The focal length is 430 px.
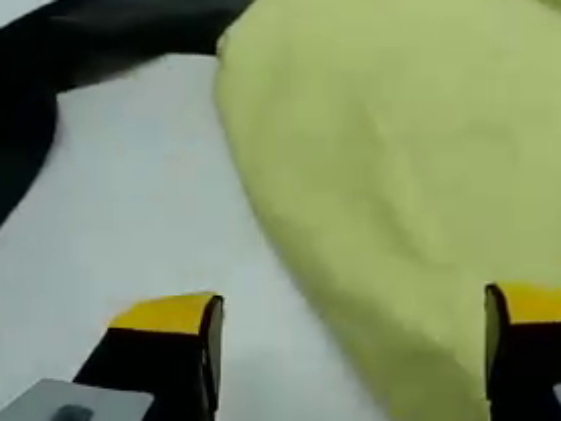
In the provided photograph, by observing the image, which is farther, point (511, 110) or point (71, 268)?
point (511, 110)

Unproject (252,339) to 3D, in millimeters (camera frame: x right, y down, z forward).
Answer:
(-12, 51, 165)

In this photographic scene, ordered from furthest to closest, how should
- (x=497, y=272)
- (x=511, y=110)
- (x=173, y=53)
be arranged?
1. (x=173, y=53)
2. (x=511, y=110)
3. (x=497, y=272)

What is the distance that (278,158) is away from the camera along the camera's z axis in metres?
0.211

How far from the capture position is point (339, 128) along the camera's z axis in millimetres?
221

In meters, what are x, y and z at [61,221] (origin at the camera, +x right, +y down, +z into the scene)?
(-0.106, 0.011, 0.191)

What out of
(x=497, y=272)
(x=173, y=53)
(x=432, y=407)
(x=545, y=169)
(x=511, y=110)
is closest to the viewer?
(x=432, y=407)

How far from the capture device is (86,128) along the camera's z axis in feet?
0.730

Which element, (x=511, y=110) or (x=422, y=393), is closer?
(x=422, y=393)

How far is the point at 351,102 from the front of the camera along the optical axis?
231mm

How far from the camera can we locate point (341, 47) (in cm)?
25.7

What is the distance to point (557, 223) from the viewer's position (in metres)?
0.185

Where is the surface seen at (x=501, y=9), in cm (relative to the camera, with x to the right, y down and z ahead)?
(18.1, -15.9, 29.0)

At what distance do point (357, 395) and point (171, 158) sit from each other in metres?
0.140

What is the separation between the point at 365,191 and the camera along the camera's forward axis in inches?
7.84

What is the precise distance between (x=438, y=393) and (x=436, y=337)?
2.4 cm

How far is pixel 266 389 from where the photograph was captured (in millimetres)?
154

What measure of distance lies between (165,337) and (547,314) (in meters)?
0.088

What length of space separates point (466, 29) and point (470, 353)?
0.232m

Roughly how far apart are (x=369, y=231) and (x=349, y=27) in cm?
15.6

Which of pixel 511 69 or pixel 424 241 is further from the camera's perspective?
pixel 511 69

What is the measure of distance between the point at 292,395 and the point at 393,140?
0.447ft

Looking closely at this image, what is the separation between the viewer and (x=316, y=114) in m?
0.225
